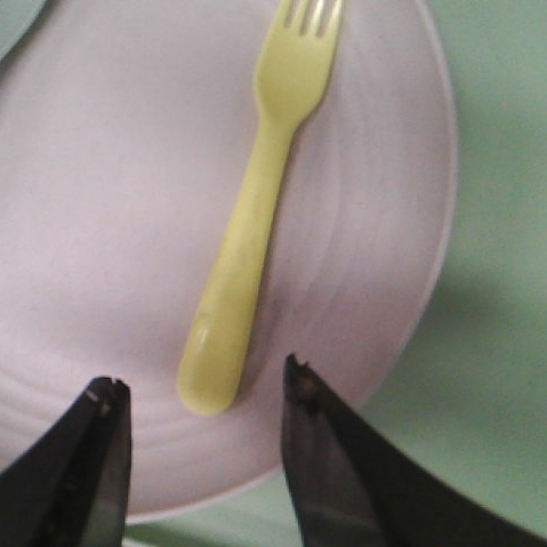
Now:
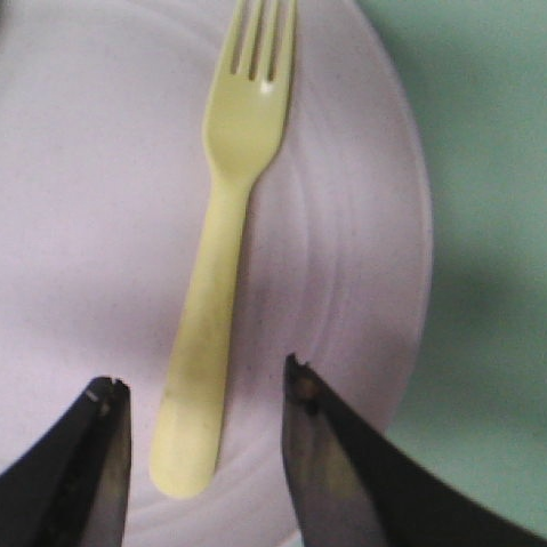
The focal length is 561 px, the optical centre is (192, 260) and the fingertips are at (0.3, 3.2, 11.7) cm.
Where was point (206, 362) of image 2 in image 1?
[239, 287]
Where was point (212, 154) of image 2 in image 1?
[262, 96]
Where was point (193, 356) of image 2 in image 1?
[229, 280]
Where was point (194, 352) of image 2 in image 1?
[230, 276]
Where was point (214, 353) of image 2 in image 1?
[247, 281]
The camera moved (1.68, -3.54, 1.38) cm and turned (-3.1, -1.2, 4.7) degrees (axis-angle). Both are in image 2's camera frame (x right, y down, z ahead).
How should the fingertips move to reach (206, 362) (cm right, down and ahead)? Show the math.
In image 1: (239, 287)
Lens distortion: small
Without the rotation = (239, 287) rotated by (3.1, 1.2, -4.7) degrees = (252, 252)
Shift in y = 252 - 362 = -110 px
Pixels from centre = 252 - 260 = -8 px
Depth = (focal length * move down - pixels from centre * move ahead) / shift = (561 * (-3.54) - (-8) * 1.38) / (-110) = (-1985.94 - (-11.04)) / (-110) = -1974.9 / (-110) = 18.0 cm
Right of the camera = (x - centre x) * depth / focal length = (206 - 192) * 18.0 / 561 = 0.4 cm
Down from the camera = (y - centre y) * depth / focal length = (362 - 260) * 18.0 / 561 = 3.3 cm
Offset = (right, down, depth) - fingertips = (0.4, 3.3, 18.0) - (0.3, 3.2, 11.7) = (0.1, 0.1, 6.3) cm
Between the fingers? no
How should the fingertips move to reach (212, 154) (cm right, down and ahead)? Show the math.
In image 1: (262, 96)
Lens distortion: small
Without the rotation = (262, 96) rotated by (3.1, 1.2, -4.7) degrees = (260, 56)
Shift in y = 56 - 154 = -98 px
Pixels from centre = 56 - 260 = -204 px
Depth = (focal length * move down - pixels from centre * move ahead) / shift = (561 * (-3.54) - (-204) * 1.38) / (-98) = (-1985.94 - (-281.52)) / (-98) = -1704.42 / (-98) = 17.4 cm
Right of the camera = (x - centre x) * depth / focal length = (212 - 192) * 17.4 / 561 = 0.6 cm
Down from the camera = (y - centre y) * depth / focal length = (154 - 260) * 17.4 / 561 = -3.3 cm
Offset = (right, down, depth) - fingertips = (0.6, -3.3, 17.4) - (0.3, 3.2, 11.7) = (0.3, -6.5, 5.7) cm
Between the fingers? no
